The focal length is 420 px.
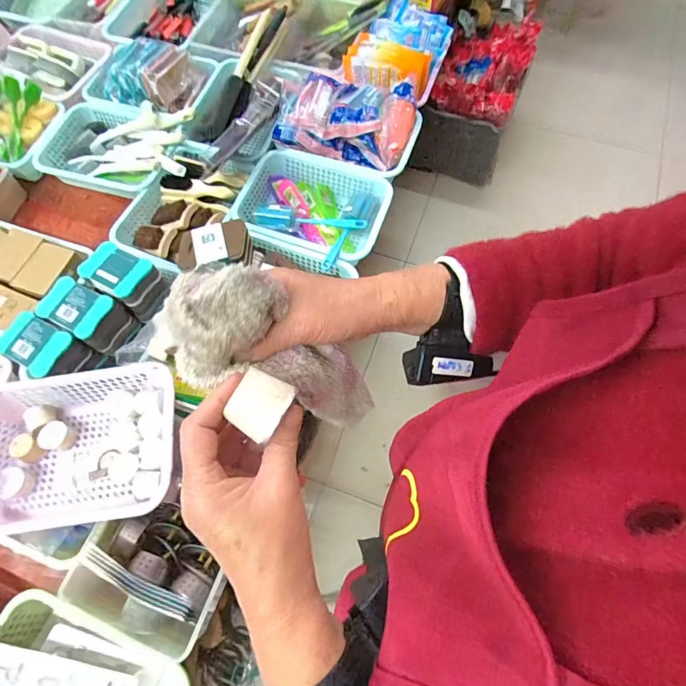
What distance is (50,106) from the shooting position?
1.056 meters

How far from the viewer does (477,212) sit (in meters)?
1.640

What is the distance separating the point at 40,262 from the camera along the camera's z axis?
2.741 feet

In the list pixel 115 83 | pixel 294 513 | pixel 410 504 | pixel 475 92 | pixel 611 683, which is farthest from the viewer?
pixel 475 92

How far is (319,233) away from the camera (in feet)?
3.096

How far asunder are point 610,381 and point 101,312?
0.732m

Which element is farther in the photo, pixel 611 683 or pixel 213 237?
pixel 213 237

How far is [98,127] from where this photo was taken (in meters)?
1.080

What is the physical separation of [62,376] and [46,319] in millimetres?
112

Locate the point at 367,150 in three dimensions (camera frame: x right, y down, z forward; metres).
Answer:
(0.055, -0.433, 0.942)

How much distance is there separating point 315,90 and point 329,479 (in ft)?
3.239

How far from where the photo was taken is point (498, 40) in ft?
4.661

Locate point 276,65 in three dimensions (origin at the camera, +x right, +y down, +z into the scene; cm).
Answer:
(-16.8, -69.8, 105.5)

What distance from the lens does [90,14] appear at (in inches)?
53.17

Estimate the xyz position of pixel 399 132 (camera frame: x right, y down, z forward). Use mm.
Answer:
(120, -447, 888)

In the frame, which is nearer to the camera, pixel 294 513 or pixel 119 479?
pixel 294 513

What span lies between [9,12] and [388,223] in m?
1.365

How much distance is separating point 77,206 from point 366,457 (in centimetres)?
99.5

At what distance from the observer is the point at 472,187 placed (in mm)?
1649

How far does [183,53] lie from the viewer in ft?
3.654

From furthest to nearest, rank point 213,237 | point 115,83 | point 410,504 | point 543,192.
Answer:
1. point 543,192
2. point 115,83
3. point 213,237
4. point 410,504

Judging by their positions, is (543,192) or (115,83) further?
(543,192)
